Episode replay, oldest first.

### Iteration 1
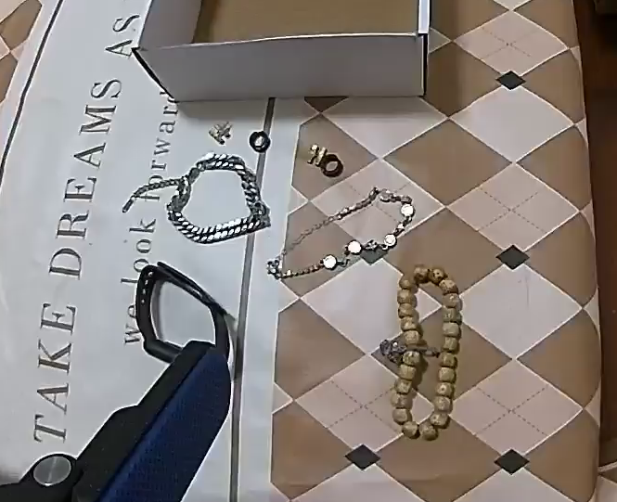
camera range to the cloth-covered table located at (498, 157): 335 mm.
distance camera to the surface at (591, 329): 302 mm.

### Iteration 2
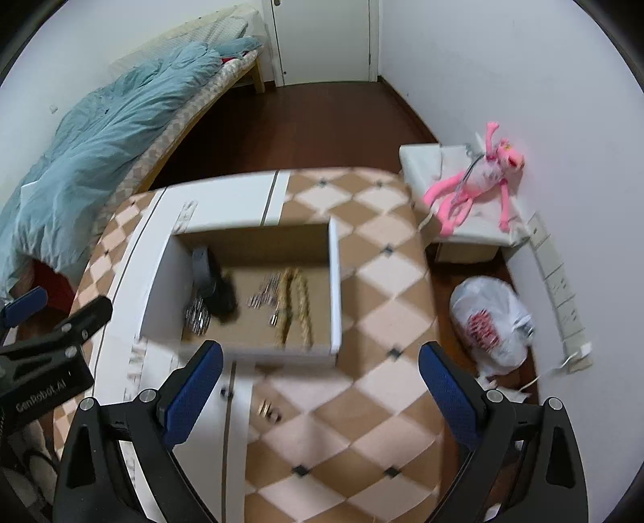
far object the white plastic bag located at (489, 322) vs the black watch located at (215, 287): The white plastic bag.

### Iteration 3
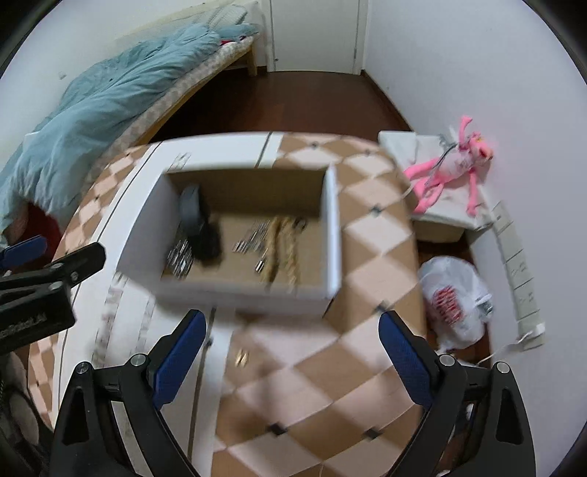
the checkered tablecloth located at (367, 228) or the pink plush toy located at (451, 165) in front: The checkered tablecloth.
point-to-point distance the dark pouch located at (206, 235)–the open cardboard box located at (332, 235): 118 mm.
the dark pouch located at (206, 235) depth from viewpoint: 202 mm.
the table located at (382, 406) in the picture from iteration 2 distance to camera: 200 mm.
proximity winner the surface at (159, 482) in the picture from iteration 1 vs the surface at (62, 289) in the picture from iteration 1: The surface at (159, 482) in the picture from iteration 1.

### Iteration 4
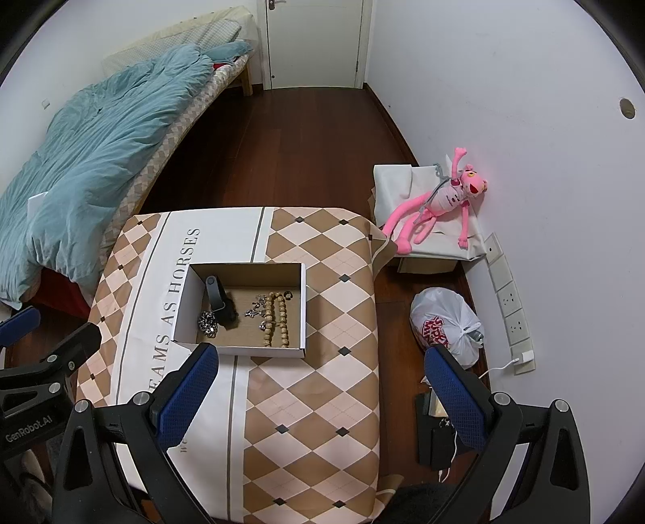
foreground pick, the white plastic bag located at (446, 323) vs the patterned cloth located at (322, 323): The patterned cloth.
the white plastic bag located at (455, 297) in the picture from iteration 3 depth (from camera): 453 mm.
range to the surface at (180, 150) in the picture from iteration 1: 381 mm.
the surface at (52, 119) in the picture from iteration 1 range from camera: 414 mm.
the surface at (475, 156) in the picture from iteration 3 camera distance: 477 mm.
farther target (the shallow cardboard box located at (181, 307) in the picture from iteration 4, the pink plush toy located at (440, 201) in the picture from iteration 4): The pink plush toy.
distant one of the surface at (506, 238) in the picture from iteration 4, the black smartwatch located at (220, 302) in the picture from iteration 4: The surface at (506, 238) in the picture from iteration 4.
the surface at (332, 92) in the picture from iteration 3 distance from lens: 1416 mm.
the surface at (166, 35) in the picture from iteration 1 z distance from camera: 360 mm.
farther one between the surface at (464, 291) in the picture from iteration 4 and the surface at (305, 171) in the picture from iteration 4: The surface at (305, 171) in the picture from iteration 4.
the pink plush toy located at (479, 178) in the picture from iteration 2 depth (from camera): 590 mm.
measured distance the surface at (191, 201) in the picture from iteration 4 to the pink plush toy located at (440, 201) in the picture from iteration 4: 1102 mm.
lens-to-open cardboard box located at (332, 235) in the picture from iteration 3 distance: 156 mm.
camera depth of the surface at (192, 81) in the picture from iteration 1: 362 mm.
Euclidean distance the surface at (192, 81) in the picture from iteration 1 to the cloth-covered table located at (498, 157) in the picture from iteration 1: 204 mm.
